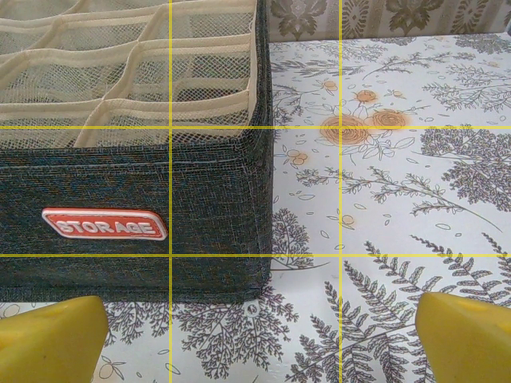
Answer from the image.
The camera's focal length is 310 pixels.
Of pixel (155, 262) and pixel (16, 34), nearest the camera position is pixel (155, 262).
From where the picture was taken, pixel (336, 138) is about 25.9 cm away.
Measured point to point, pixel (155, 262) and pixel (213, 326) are 5.2 cm apart.
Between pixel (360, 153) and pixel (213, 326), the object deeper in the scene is pixel (360, 153).
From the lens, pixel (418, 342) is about 15.3 cm away.
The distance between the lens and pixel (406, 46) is 35.6 cm.
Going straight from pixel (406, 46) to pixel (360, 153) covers 19.7 cm.
